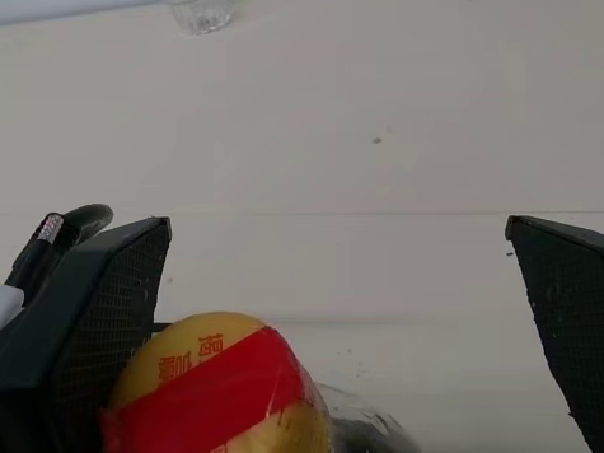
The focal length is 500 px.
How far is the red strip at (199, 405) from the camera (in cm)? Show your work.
Physical size ≈ 1.1 cm
Opposite edges: (183, 374), (220, 445)
Apparent size = √((220 - 183)² + (445 - 374)²) = 80 px
Depth = focal length · physical size / apparent size = 500 · 1.1 / 80 = 6.9 cm
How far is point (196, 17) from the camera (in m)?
0.524
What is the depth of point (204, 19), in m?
0.526
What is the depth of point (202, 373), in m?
0.072
